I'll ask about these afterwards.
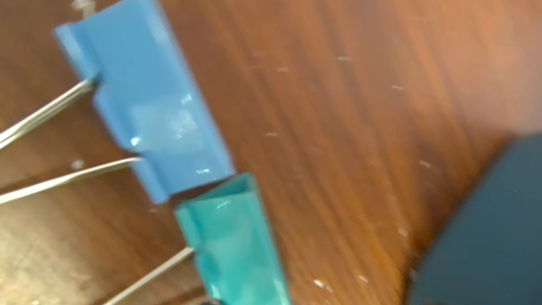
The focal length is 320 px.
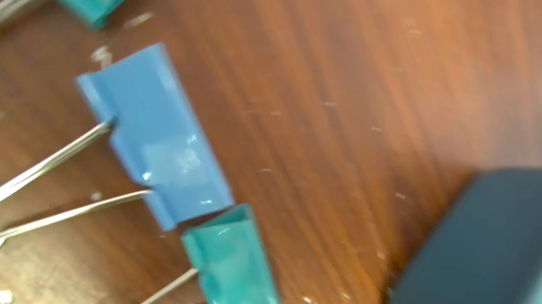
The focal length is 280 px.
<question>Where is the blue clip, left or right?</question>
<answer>left</answer>
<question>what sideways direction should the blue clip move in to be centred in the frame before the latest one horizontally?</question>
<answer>right</answer>
